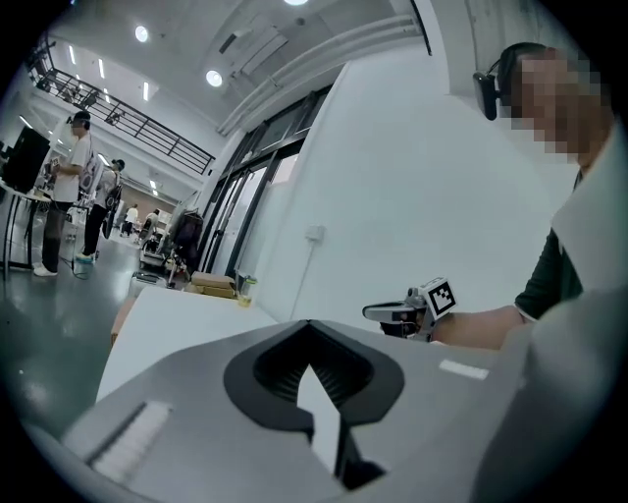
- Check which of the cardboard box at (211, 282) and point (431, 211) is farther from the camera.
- The cardboard box at (211, 282) is further away.
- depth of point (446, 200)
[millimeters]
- I'd estimate 470mm.
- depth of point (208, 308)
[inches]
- Maybe 22.5in.
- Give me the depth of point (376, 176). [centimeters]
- 68.3cm or so.
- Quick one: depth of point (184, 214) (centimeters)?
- It's roughly 250.7cm from the lens.
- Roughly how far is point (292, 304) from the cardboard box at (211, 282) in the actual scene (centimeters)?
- Approximately 57.9cm.
